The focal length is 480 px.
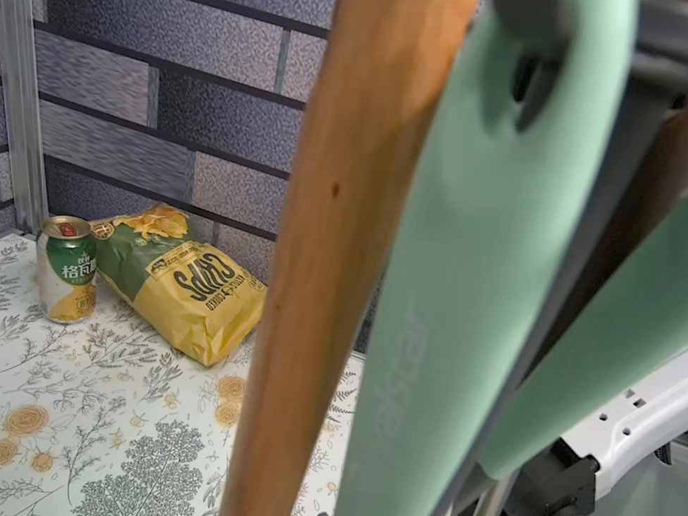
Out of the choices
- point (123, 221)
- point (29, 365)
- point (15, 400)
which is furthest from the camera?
point (123, 221)

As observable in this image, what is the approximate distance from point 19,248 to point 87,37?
30.6cm

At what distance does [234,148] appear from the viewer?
69.3 centimetres

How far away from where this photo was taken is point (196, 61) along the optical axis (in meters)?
0.659

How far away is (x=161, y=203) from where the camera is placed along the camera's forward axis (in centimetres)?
74.9

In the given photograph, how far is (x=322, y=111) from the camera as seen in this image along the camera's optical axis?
7.5 cm

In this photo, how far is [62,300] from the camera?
1.817 feet

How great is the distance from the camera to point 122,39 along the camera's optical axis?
667mm

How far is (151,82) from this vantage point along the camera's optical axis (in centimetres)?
68.0

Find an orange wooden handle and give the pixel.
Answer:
[350, 233]

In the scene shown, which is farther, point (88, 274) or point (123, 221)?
point (123, 221)

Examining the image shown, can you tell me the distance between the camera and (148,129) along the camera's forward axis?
0.707 metres

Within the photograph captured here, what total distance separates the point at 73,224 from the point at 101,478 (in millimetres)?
294

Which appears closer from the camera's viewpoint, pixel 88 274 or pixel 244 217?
pixel 88 274

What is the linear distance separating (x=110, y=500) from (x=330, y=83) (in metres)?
0.450

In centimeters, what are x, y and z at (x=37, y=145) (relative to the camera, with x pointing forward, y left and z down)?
(74.5, 49.7, -16.9)

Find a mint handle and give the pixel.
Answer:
(466,295)

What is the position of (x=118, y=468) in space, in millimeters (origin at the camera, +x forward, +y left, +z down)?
(426, 218, 191)

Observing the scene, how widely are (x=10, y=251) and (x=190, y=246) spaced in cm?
28.3
